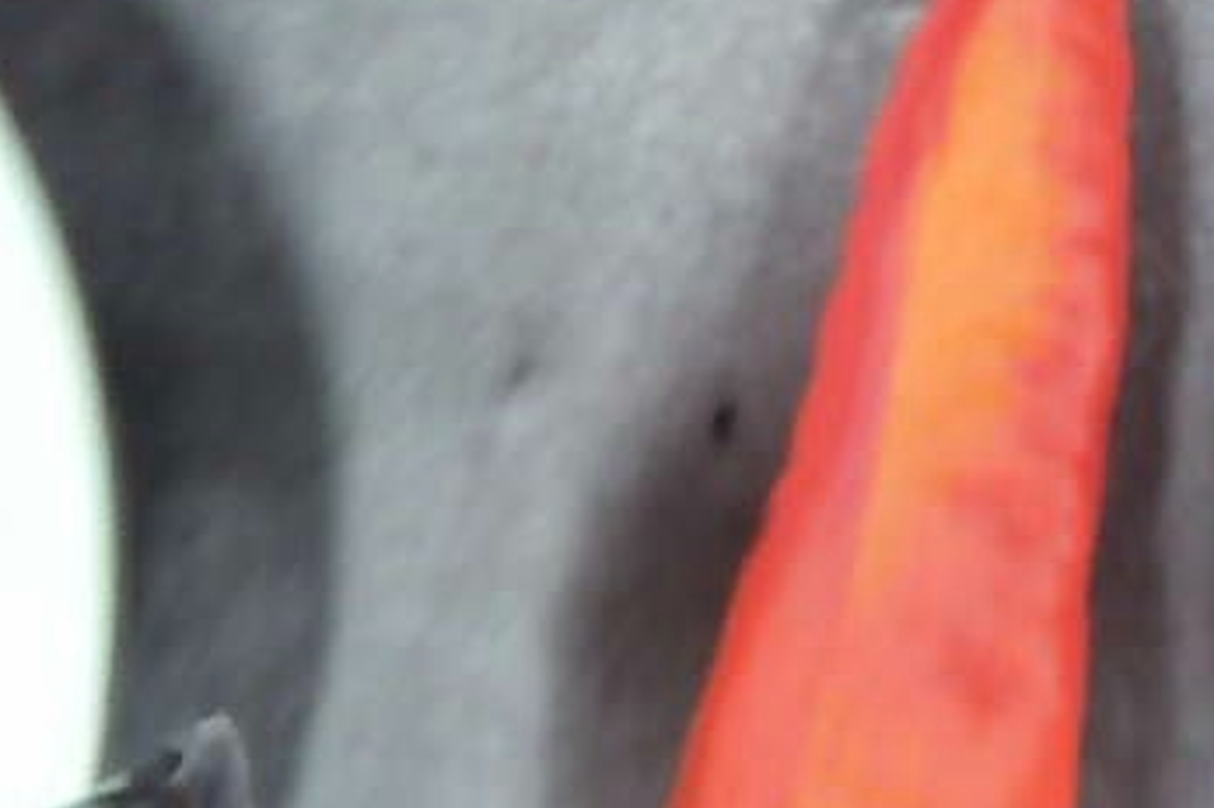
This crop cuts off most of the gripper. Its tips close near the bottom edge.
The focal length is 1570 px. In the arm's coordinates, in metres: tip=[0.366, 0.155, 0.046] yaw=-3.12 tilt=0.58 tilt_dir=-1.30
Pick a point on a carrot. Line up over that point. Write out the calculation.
Carrot: at (914, 624)
Going straight down, the gripper lands at: (797, 778)
Offset right in the image: about 0.010 m
Offset up in the image: about 0.014 m
Image right, in the arm's axes = (cos(yaw), sin(yaw)) = (cos(-3.12), sin(-3.12)) = (-1.000, -0.022)
Image up, in the arm's axes = (-sin(yaw), cos(yaw)) = (0.022, -1.000)
Move = offset right * image right + offset up * image up = 0.010 * (-1.000, -0.022) + 0.014 * (0.022, -1.000) = (-0.010, -0.014) m
New position = tip + move = (0.366, 0.155) + (-0.010, -0.014) = (0.356, 0.141) m
Distance to move = sqrt((-0.010)^2 + (-0.014)^2) = 0.017 m
Lined up to begin with (within 0.02 m)? 0.017 < 0.02, so yes
